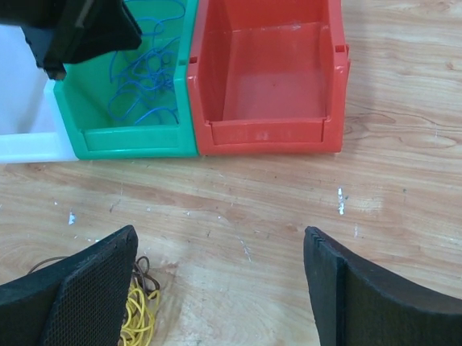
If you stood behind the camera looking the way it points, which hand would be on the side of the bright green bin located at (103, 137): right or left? left
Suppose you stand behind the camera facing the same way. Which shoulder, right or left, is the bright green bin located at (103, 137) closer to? left
